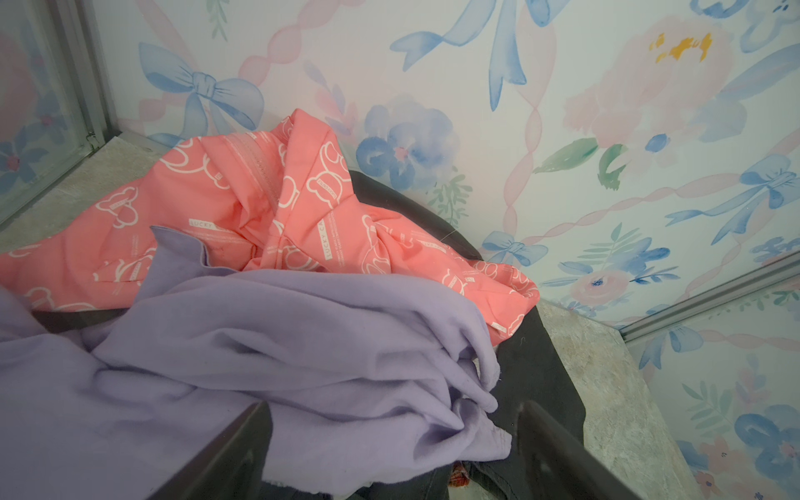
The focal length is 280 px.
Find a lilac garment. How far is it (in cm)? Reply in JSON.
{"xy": [354, 349], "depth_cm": 17.6}
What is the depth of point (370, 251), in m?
0.233
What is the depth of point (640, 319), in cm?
76.0
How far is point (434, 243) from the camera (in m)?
0.316
